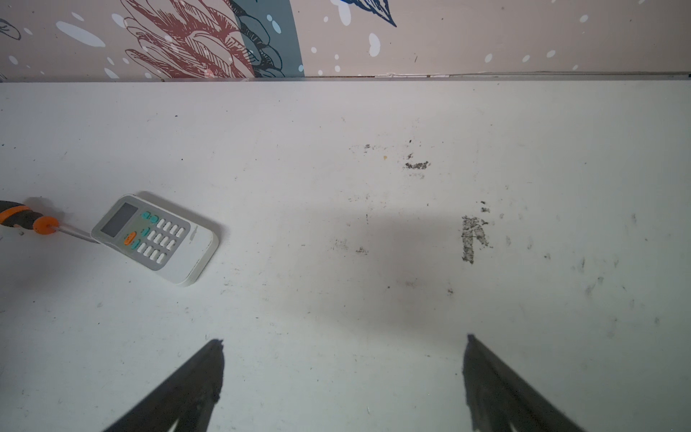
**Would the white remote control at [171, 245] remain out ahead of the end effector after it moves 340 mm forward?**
no

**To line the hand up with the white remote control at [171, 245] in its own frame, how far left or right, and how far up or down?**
left by 167 mm; down by 46 mm

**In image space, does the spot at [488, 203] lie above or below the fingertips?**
above

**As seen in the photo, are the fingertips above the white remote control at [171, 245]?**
no

